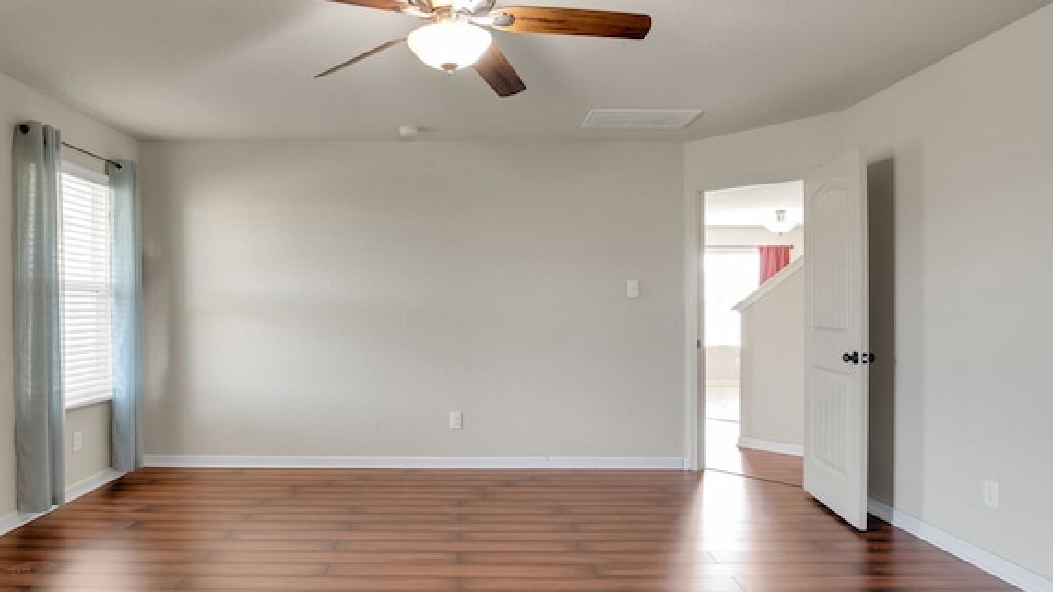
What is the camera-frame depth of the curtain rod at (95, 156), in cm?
408.6
